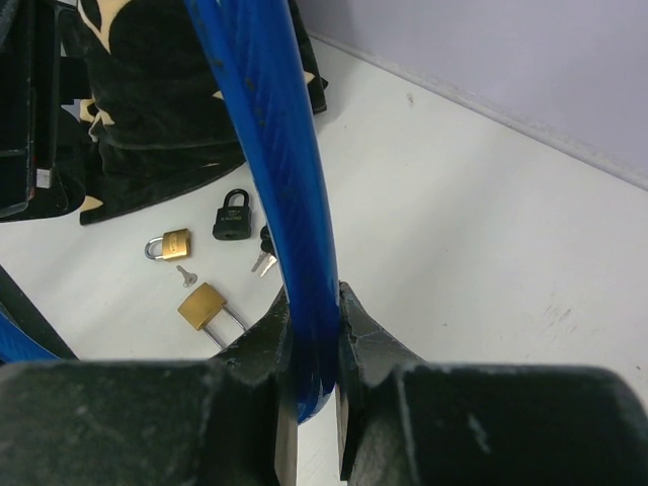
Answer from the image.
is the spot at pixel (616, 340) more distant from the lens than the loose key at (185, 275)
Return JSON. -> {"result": false}
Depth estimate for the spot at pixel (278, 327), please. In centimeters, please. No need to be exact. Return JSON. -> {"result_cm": 10}
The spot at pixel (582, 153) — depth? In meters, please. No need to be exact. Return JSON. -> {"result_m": 0.59}
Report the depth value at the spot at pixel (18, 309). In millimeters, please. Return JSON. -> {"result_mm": 620}
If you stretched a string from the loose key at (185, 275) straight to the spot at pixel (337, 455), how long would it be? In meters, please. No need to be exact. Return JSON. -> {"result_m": 0.33}
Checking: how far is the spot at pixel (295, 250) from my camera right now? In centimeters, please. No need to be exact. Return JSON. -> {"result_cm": 8}
